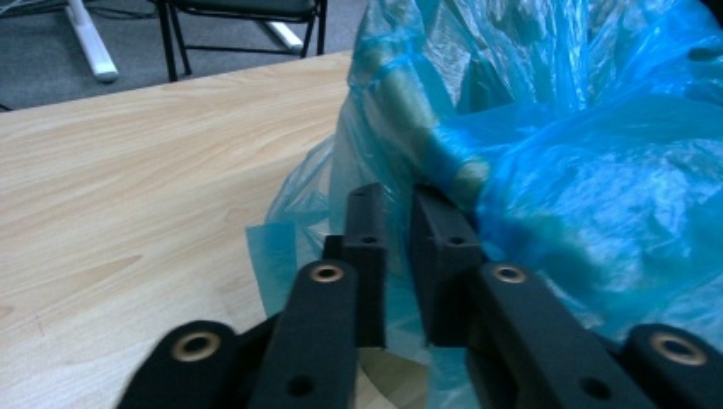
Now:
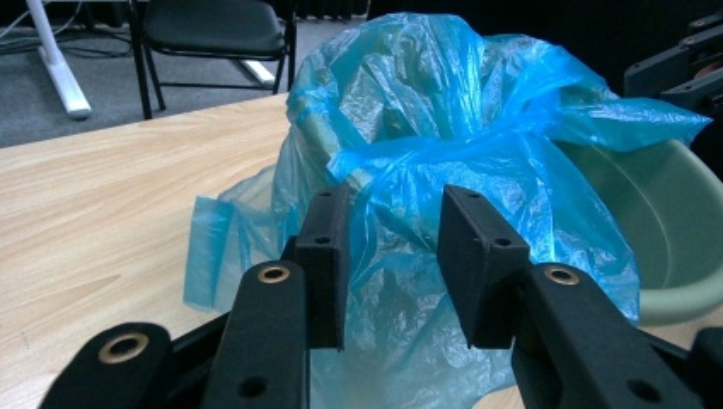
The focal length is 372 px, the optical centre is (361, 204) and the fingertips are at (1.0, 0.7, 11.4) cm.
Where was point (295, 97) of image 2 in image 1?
[364, 50]
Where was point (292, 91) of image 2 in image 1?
[359, 40]
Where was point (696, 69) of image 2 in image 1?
out of view
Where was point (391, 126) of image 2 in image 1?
[476, 85]
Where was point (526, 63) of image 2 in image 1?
[652, 16]
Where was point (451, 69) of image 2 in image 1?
[561, 9]
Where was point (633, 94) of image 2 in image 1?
out of view
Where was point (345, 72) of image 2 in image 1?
[425, 8]
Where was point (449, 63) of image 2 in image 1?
[559, 3]
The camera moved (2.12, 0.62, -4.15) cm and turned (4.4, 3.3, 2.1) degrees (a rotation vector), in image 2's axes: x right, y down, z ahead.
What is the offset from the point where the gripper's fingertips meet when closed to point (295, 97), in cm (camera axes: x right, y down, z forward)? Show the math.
In image 1: (364, 50)
Lens distortion: small
With the camera's turn undone = (364, 50) rotated by (-4.4, -3.3, -2.1) degrees = (338, 83)
Parallax in x = 338 - 295 = 43 px
Pixels from centre = 338 - 361 = -23 px
Depth = (focal length * move right - pixels from centre * move ahead) / parallax = (372 * 2.12 - (-23) * (-4.15)) / 43 = (788.64 - 95.45) / 43 = 693.19 / 43 = 16.1 cm
Right of the camera = (x - centre x) * depth / focal length = (295 - 361) * 16.1 / 372 = -2.9 cm
Down from the camera = (y - centre y) * depth / focal length = (97 - 204) * 16.1 / 372 = -4.6 cm
Offset = (right, down, depth) - fingertips = (-2.9, -4.6, 16.1) - (1.0, 0.7, 11.4) = (-3.9, -5.3, 4.7) cm
Would the fingertips close on that exact spot? no
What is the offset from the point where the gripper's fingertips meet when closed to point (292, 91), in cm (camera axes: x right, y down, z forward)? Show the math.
In image 1: (359, 40)
Lens distortion: small
With the camera's turn undone = (359, 40) rotated by (-4.4, -3.3, -2.1) degrees = (333, 73)
Parallax in x = 333 - 292 = 41 px
Pixels from centre = 333 - 361 = -28 px
Depth = (focal length * move right - pixels from centre * move ahead) / parallax = (372 * 2.12 - (-28) * (-4.15)) / 41 = (788.64 - 116.2) / 41 = 672.44 / 41 = 16.4 cm
Right of the camera = (x - centre x) * depth / focal length = (292 - 361) * 16.4 / 372 = -3.0 cm
Down from the camera = (y - centre y) * depth / focal length = (91 - 204) * 16.4 / 372 = -5.0 cm
Offset = (right, down, depth) - fingertips = (-3.0, -5.0, 16.4) - (1.0, 0.7, 11.4) = (-4.0, -5.7, 5.0) cm
Would the fingertips close on that exact spot? no
